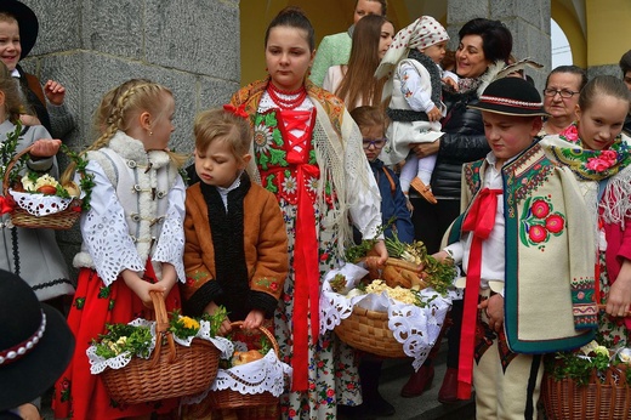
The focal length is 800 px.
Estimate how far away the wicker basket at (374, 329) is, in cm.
375.6
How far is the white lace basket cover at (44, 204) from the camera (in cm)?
314.6
